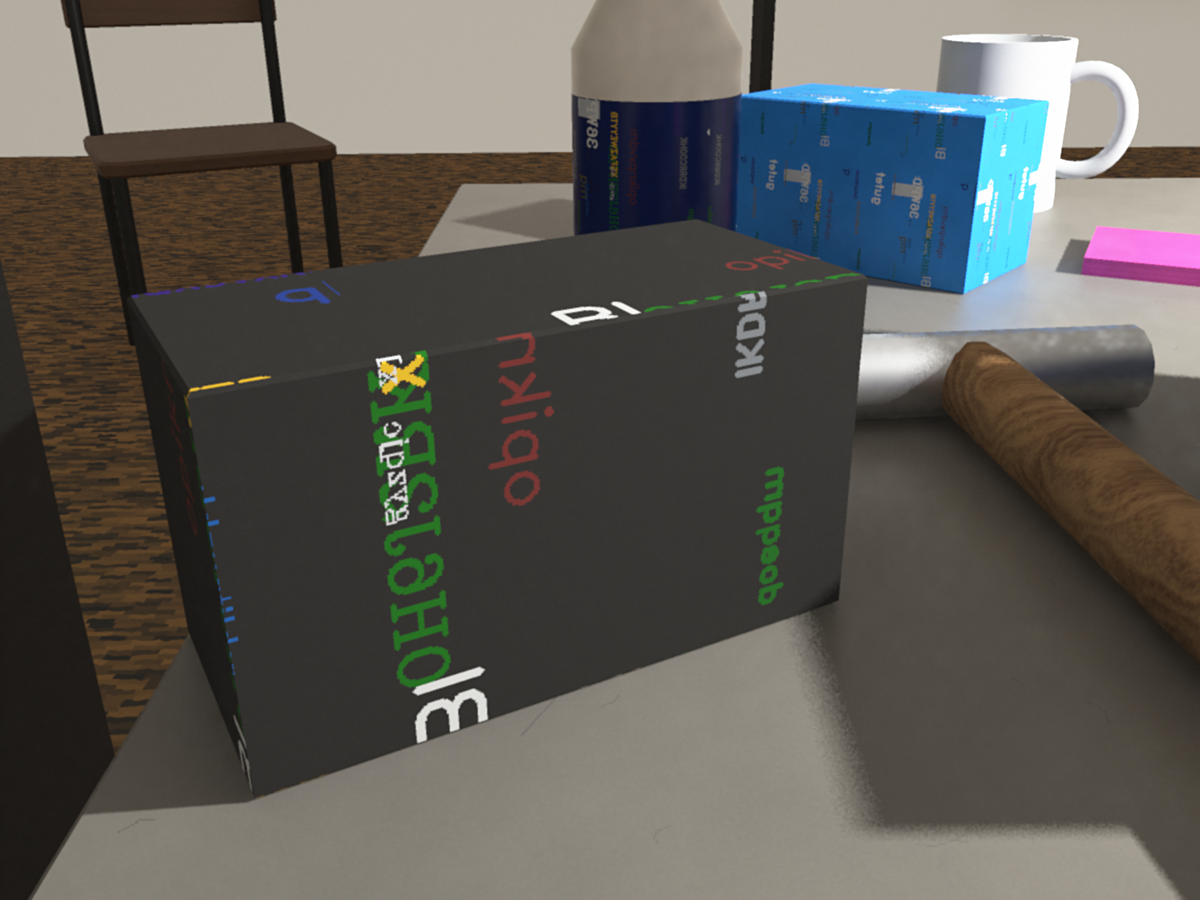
Operator: Need depth of the hammer at pixel (1057, 442) from the camera. In mm, please.
Robot: 278
Operator: Need depth of the box at pixel (493, 475) from the camera. In mm, please.
Robot: 195
Operator: Need depth of the point at (683, 96) from the camera. In mm, please.
Robot: 370
Operator: Need depth of the point at (689, 576) from the camera. In mm, please.
Robot: 227
